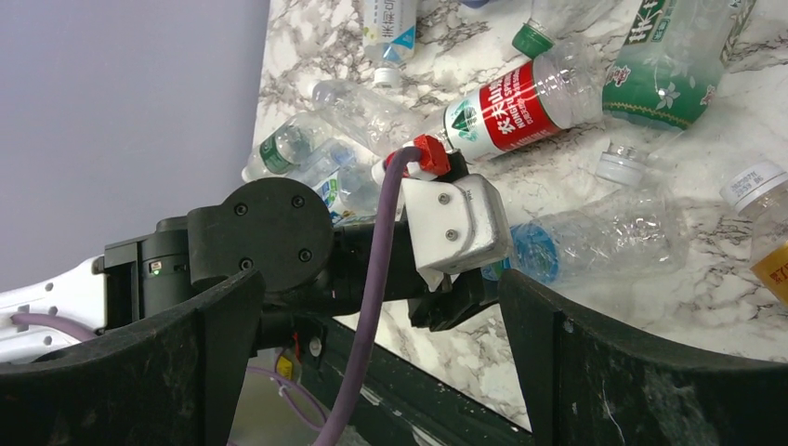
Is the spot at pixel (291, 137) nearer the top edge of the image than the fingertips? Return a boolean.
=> true
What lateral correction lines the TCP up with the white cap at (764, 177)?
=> right by 21.2 cm
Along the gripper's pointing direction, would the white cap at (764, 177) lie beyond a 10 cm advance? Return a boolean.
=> false
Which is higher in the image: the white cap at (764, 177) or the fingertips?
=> the white cap at (764, 177)
